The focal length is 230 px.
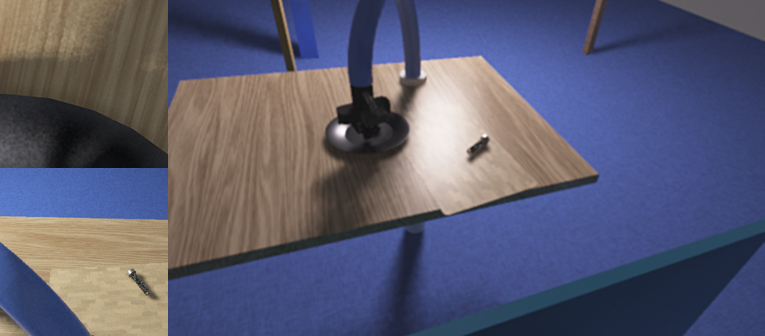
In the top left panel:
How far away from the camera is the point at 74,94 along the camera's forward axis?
110 mm

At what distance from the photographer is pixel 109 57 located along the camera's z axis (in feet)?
0.362

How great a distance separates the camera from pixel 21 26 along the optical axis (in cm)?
10.8

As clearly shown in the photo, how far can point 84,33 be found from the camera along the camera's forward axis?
0.110 m

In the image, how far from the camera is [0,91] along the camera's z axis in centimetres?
10.9
